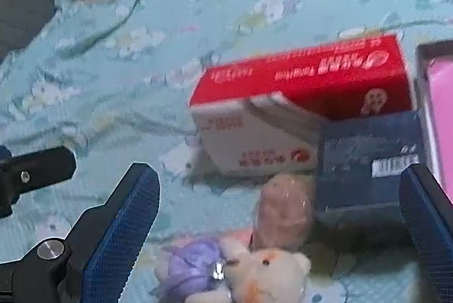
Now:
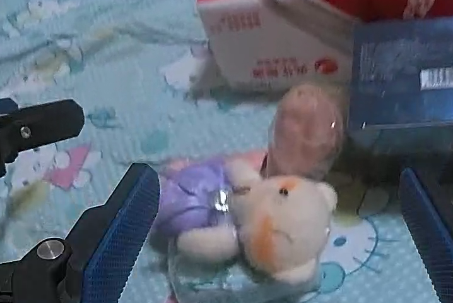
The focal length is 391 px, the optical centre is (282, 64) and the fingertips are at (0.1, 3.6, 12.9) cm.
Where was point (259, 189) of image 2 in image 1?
[247, 260]
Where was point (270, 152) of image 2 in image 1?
[255, 230]
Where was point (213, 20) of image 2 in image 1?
[203, 121]
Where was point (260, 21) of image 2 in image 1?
[243, 122]
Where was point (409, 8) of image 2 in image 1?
[365, 106]
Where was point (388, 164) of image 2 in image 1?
[354, 234]
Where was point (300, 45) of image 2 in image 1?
[277, 140]
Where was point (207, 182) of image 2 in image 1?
[205, 257]
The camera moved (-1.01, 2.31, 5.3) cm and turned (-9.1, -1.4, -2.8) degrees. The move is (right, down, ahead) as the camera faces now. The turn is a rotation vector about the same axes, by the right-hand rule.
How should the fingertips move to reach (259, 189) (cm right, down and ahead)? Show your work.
In image 1: (247, 260)
Lens distortion: too large to triangulate
Estimated depth: about 18.0 cm
Right of the camera: about -1.1 cm
Down from the camera: about 5.9 cm
From the fingertips = (right, down, depth) - fingertips = (-1.1, 5.9, 18.0) - (0.1, 3.6, 12.9) = (-1.2, 2.3, 5.1) cm
Would the fingertips close on that exact spot? no
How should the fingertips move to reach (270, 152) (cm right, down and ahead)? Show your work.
In image 1: (255, 230)
Lens distortion: too large to triangulate
Estimated depth: about 21.3 cm
Right of the camera = (x - centre x) * depth / focal length = (270 - 282) * 21.3 / 391 = -0.7 cm
Down from the camera = (y - centre y) * depth / focal length = (152 - 64) * 21.3 / 391 = 4.8 cm
From the fingertips = (right, down, depth) - fingertips = (-0.7, 4.8, 21.3) - (0.1, 3.6, 12.9) = (-0.8, 1.2, 8.4) cm
Would the fingertips close on that exact spot? no
